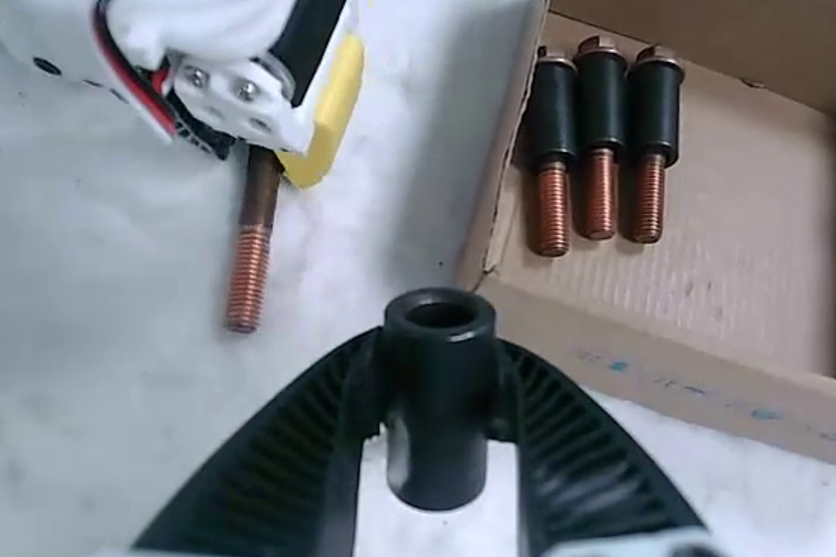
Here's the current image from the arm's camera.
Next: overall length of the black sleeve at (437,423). 41 mm
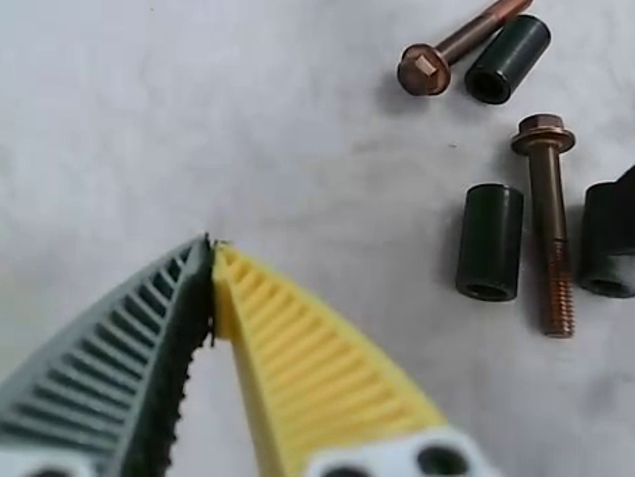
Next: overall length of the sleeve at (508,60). 38 mm
